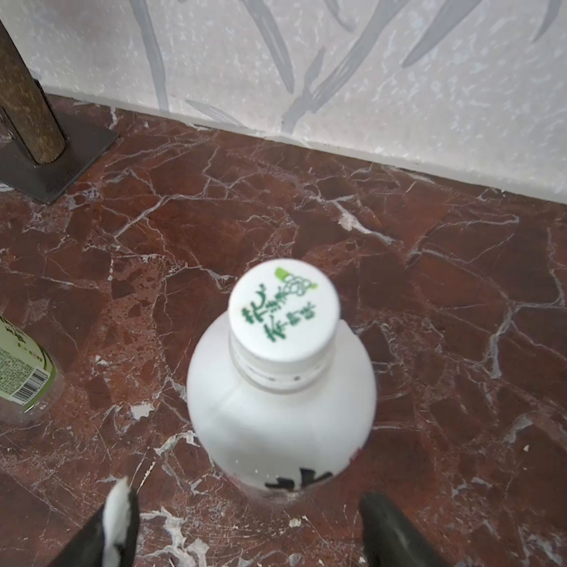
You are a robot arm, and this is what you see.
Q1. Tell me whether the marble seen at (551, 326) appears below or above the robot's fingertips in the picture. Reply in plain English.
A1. In the picture, the marble seen at (551, 326) is above the robot's fingertips.

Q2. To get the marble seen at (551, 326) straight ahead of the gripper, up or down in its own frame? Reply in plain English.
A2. To aim directly at the marble seen at (551, 326), the end effector must shift, in its own frame, down.

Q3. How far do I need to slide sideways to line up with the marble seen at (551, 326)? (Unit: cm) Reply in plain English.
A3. Laterally, the marble seen at (551, 326) lies away from the gripper tips by 28.8 centimeters right.

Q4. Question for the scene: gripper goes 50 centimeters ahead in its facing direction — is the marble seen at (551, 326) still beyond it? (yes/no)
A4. no

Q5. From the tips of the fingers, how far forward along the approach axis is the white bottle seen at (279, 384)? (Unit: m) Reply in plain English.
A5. Along the gripper's pointing direction, the white bottle seen at (279, 384) lies ahead of the fingertips by 0.016 meters.

